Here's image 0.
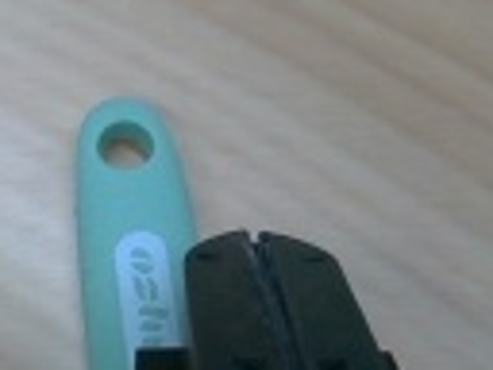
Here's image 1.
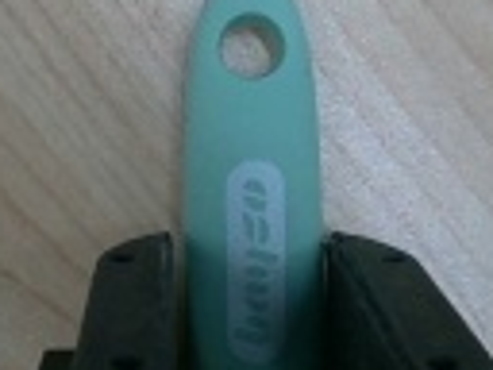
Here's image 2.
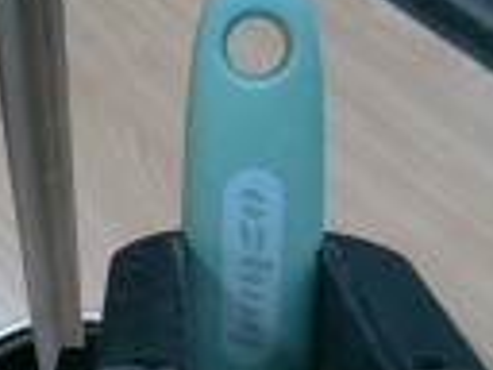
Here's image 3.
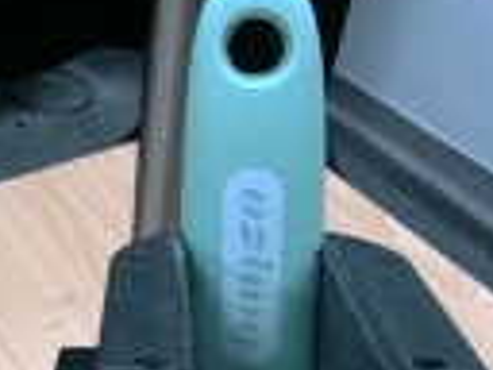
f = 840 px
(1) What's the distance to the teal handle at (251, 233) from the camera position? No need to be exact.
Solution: Its depth is about 10 cm.
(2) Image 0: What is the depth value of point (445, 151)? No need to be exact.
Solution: 13 cm.
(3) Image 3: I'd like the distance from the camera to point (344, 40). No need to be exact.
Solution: Close to 198 cm.
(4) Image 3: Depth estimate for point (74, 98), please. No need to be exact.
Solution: 193 cm or so.
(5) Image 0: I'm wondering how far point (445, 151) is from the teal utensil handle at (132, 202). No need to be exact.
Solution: About 5 cm apart.
